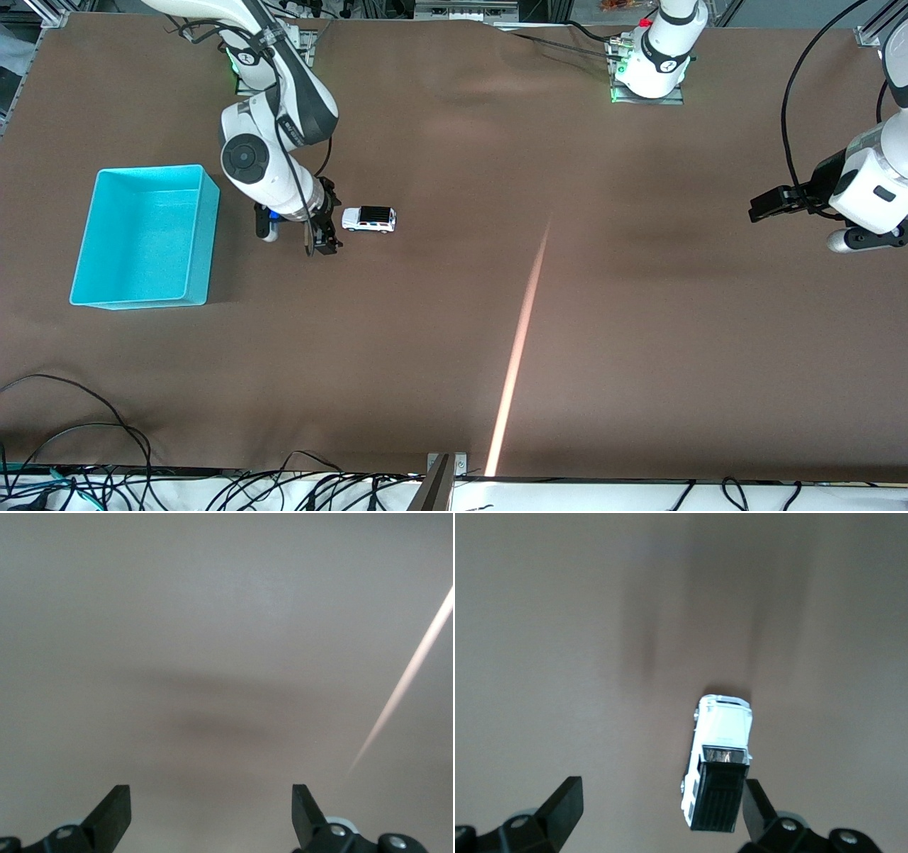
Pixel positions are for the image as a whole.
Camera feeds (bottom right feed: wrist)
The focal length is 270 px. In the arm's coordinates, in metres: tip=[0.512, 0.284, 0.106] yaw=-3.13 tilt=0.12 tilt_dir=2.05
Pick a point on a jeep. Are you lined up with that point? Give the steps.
Jeep: pixel (715, 763)
Spot straight below the gripper: (664, 717)
Error right in the picture: about 0.044 m
Error up in the picture: about -0.028 m
Picture right, in the arm's axes = (cos(yaw), sin(yaw)) = (cos(-3.13), sin(-3.13)) = (-1.000, -0.012)
Picture up, in the arm's axes = (-sin(yaw), cos(yaw)) = (0.012, -1.000)
Move = error right * picture right + error up * picture up = 0.044 * (-1.000, -0.012) + (-0.028) * (0.012, -1.000) = (-0.044, 0.027) m
New position = tip + move = (0.512, 0.284) + (-0.044, 0.027) = (0.468, 0.311) m
Distance to move = sqrt((-0.044)^2 + 0.027^2) = 0.052 m
Lined up (within 0.02 m)? 0.052 >= 0.02, so no
